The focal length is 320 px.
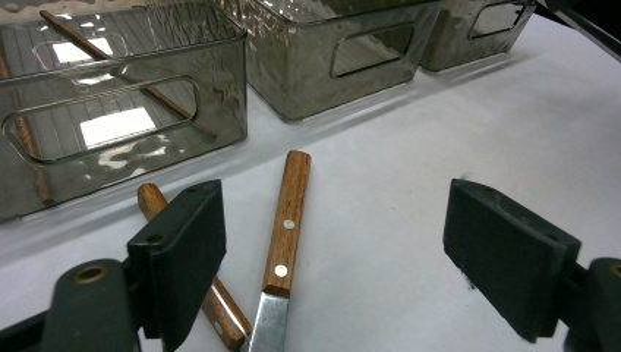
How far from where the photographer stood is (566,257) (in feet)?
0.208

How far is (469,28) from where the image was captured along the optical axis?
300 millimetres

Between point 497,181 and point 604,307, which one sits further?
point 497,181

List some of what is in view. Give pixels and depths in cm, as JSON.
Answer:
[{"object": "wood-handled knife", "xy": [289, 213], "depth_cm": 17.5}]

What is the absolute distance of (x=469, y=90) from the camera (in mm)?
311

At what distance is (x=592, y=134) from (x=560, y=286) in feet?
0.992

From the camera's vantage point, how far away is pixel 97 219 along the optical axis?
0.174m

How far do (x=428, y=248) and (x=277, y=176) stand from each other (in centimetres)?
10.2

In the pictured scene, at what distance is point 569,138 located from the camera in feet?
0.900

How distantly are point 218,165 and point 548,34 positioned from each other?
0.490 metres

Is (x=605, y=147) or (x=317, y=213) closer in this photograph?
(x=317, y=213)

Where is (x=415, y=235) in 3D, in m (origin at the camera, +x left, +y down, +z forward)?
(-0.062, 0.035, 0.189)

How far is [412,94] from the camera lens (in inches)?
11.58

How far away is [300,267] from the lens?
16.8 centimetres

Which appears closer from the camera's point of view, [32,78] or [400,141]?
[32,78]

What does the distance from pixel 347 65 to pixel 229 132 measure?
0.152 metres

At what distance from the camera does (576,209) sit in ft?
0.714

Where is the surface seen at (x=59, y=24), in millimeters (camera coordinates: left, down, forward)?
(238, -144, 300)
